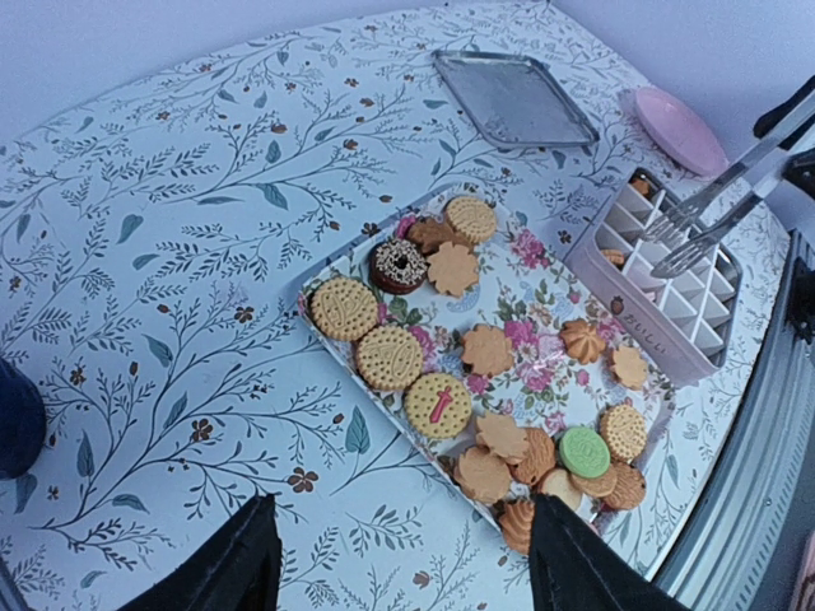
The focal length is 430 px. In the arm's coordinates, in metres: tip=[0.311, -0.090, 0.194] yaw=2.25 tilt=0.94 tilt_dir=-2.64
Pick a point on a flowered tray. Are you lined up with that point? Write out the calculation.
Flowered tray: at (527, 293)
Going straight down, the gripper lands at: (338, 509)
Offset right in the picture ~ 0.155 m
Offset up in the picture ~ 0.177 m
Picture right, in the arm's axes = (cos(yaw), sin(yaw)) = (cos(2.25), sin(2.25)) = (-0.628, 0.778)
Picture up, in the arm's axes = (-sin(yaw), cos(yaw)) = (-0.778, -0.628)
Move = offset right * picture right + offset up * picture up = 0.155 * (-0.628, 0.778) + 0.177 * (-0.778, -0.628) = (-0.235, 0.009) m
New position = tip + move = (0.311, -0.090) + (-0.235, 0.009) = (0.076, -0.081) m
Length of the move = sqrt((-0.235)**2 + 0.009**2) = 0.235 m
Lined up (within 0.02 m)? 0.235 >= 0.02, so no
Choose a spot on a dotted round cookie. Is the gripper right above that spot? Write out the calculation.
Dotted round cookie: at (344, 304)
Going straight down, the gripper lands at: (338, 509)
Offset right in the picture ~ -0.003 m
Offset up in the picture ~ 0.143 m
Picture right, in the arm's axes = (cos(yaw), sin(yaw)) = (cos(2.25), sin(2.25)) = (-0.628, 0.778)
Picture up, in the arm's axes = (-sin(yaw), cos(yaw)) = (-0.778, -0.628)
Move = offset right * picture right + offset up * picture up = -0.003 * (-0.628, 0.778) + 0.143 * (-0.778, -0.628) = (-0.109, -0.092) m
New position = tip + move = (0.311, -0.090) + (-0.109, -0.092) = (0.202, -0.182) m
Length of the move = sqrt((-0.109)**2 + (-0.092)**2) = 0.143 m
Lined up (within 0.02 m)? 0.143 >= 0.02, so no
